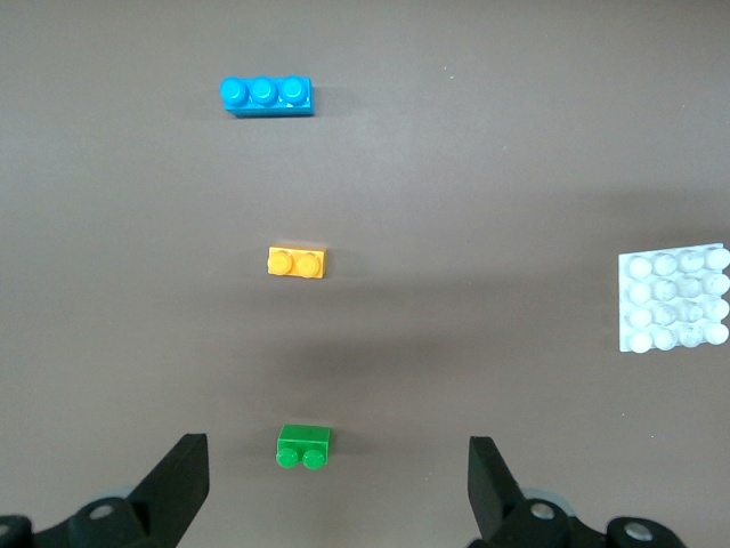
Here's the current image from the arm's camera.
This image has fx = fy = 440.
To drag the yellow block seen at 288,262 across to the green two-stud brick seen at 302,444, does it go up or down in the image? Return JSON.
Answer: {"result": "down"}
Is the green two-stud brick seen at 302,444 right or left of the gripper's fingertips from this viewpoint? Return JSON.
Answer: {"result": "left"}
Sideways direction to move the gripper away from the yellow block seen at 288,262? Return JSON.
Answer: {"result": "right"}
